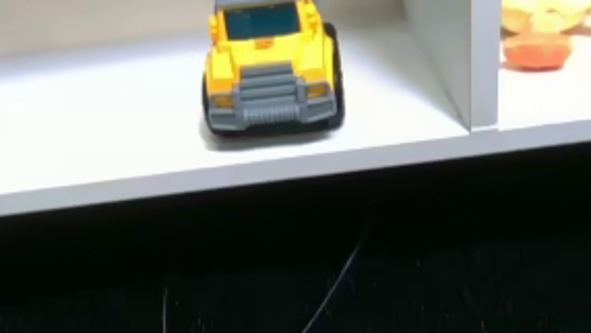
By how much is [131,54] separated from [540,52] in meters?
0.253

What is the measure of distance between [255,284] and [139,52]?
17.3 cm

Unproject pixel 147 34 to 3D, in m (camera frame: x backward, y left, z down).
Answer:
(-0.475, 0.102, -0.090)

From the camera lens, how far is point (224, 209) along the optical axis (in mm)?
456

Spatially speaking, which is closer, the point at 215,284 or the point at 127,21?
the point at 215,284

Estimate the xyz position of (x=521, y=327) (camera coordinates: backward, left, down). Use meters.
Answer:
(-0.321, -0.111, 0.080)

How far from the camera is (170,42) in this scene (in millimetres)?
458

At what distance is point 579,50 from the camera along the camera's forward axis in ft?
1.169

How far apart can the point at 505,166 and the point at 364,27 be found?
0.137 metres

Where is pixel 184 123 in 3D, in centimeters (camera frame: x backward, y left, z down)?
(-34.2, 5.5, -2.1)

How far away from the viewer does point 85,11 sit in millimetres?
466

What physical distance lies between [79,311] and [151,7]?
0.692 ft

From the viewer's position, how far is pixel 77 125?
1.177 ft

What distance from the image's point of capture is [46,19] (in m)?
0.469

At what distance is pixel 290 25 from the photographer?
0.296m

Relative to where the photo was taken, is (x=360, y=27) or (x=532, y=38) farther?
(x=360, y=27)

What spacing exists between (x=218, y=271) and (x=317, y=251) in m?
0.060

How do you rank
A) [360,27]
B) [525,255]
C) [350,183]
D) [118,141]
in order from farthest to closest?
[350,183] > [360,27] > [525,255] > [118,141]

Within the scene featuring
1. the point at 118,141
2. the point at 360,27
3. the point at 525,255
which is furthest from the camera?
the point at 360,27

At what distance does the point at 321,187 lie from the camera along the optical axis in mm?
465

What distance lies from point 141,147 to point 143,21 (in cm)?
17.5

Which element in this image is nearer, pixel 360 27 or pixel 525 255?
pixel 525 255

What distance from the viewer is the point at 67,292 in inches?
15.51
